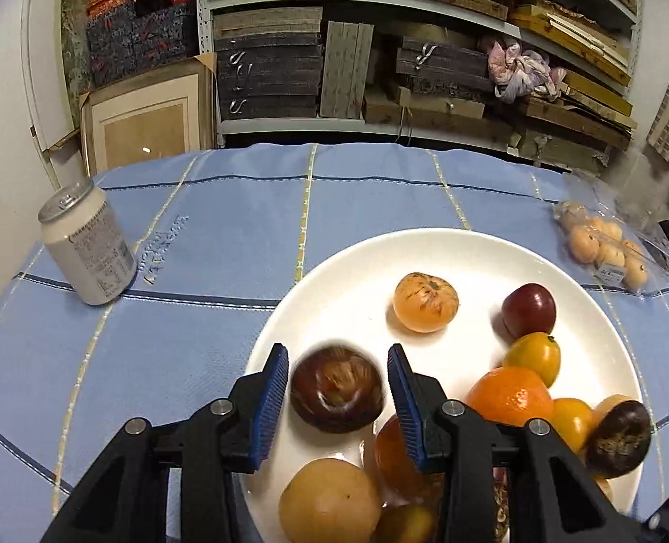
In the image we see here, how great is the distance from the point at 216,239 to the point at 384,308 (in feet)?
0.516

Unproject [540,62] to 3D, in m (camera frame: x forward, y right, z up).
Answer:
(0.740, 0.816, 0.843)

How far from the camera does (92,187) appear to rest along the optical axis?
15.8 centimetres

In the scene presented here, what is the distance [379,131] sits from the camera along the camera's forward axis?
104.4cm

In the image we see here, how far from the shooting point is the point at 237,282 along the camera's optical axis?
0.214m

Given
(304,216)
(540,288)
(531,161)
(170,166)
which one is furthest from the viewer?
(531,161)

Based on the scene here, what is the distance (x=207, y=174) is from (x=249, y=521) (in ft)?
1.128

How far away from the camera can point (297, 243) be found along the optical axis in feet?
0.805

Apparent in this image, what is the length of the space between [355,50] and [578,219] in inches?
38.58

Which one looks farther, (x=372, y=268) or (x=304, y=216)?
(x=304, y=216)

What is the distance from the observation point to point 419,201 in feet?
0.980

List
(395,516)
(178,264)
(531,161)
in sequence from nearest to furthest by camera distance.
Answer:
(395,516), (178,264), (531,161)

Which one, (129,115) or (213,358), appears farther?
(129,115)

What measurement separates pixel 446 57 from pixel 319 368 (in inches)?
45.85

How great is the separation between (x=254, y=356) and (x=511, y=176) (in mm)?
400

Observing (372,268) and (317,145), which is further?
(317,145)

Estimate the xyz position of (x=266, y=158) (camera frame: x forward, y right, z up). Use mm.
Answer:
(345, -85, 142)

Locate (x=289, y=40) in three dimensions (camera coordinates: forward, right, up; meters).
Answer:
(0.802, -0.161, 0.813)

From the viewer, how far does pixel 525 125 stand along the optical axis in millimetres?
909

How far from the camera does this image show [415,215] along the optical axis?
28.2 cm

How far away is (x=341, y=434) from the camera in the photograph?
0.138 metres

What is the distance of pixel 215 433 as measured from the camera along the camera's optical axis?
6.4cm

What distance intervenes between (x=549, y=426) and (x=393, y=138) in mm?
1164
